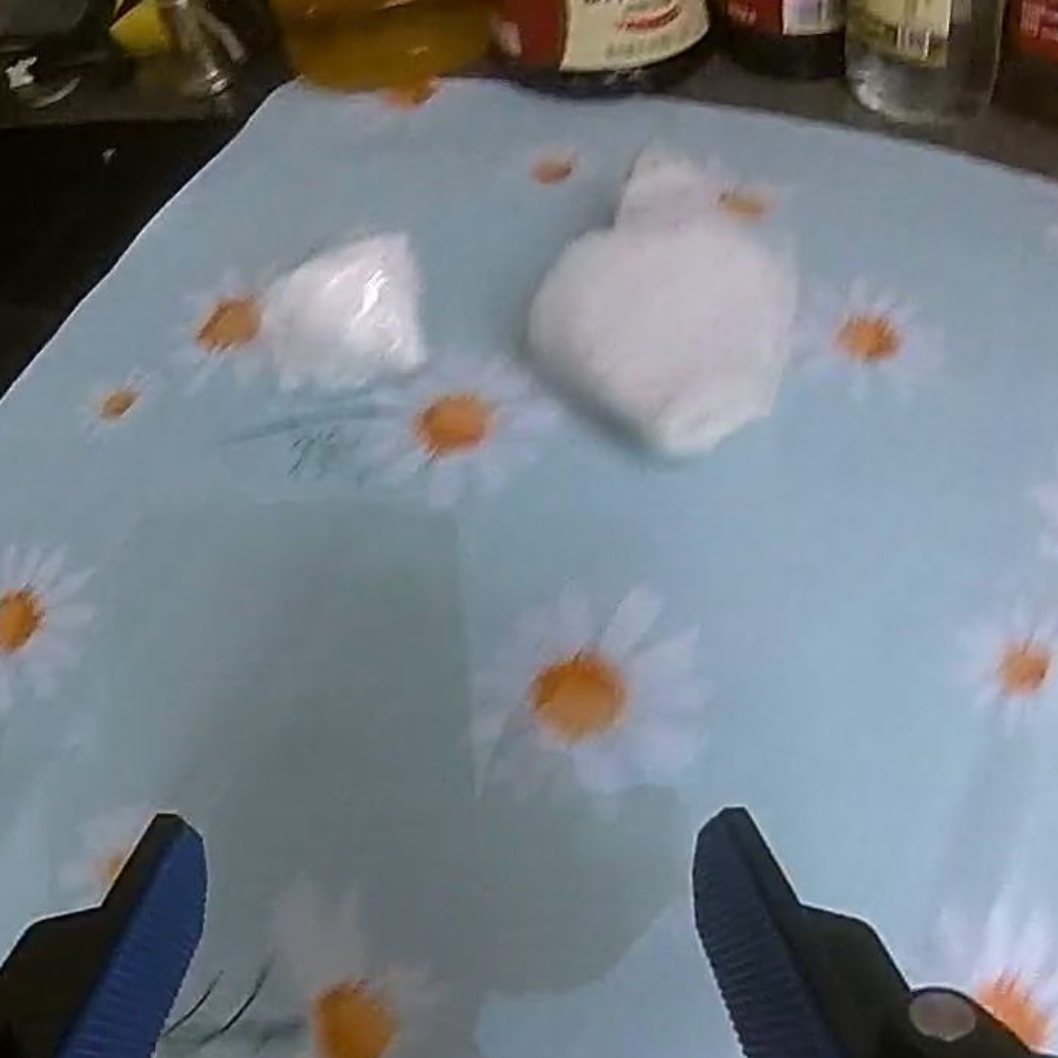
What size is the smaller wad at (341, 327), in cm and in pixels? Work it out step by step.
Real size ≈ 4.5 cm
Edge pixels: (324, 251), (356, 389)
Apparent size = √((356 - 324)² + (389 - 251)²) = 142 px
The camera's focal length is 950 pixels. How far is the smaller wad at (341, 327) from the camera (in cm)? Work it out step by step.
Distance = focal length × real size / apparent size = 950 × 4.5 / 142 = 30.1 cm
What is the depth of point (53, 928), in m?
0.090
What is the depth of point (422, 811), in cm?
23.0
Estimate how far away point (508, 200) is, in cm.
33.8
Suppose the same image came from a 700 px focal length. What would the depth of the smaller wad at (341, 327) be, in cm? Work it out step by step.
Distance = focal length × real size / apparent size = 700 × 4.5 / 142 = 22.2 cm
